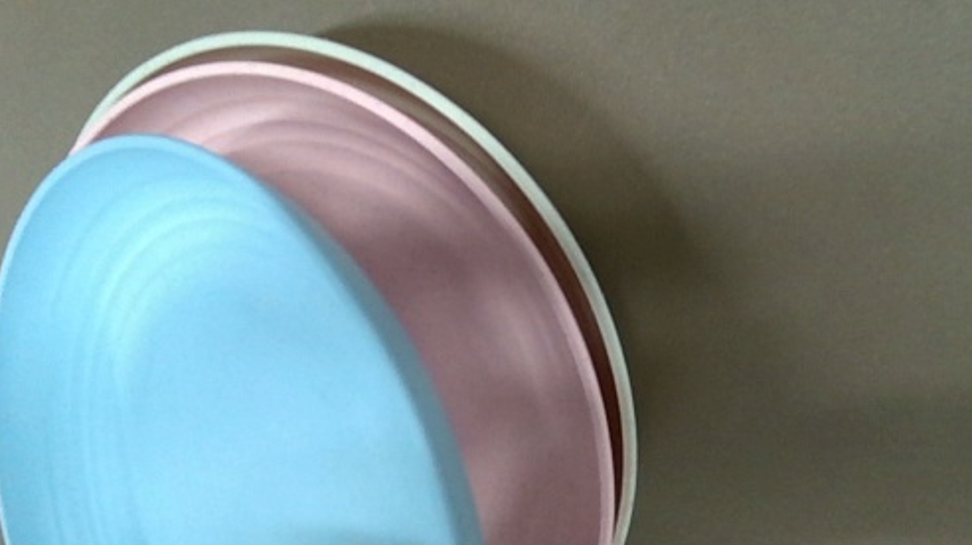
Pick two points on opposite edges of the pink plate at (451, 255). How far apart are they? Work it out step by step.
True size ≈ 15.3 cm
Edges: (197, 66), (612, 526)
Size in pixels = √((612 - 197)² + (526 - 66)²) = 620 px
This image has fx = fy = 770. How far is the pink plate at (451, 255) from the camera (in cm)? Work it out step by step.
Distance from the camera = focal length · true size / size in pixels = 770 · 15.3 / 620 = 19.0 cm
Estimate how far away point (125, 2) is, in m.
0.224
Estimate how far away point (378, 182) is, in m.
0.187
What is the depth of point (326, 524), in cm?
19.9
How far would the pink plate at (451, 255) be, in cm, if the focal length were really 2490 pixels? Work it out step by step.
Distance from the camera = focal length · true size / size in pixels = 2490 · 15.3 / 620 = 61.4 cm
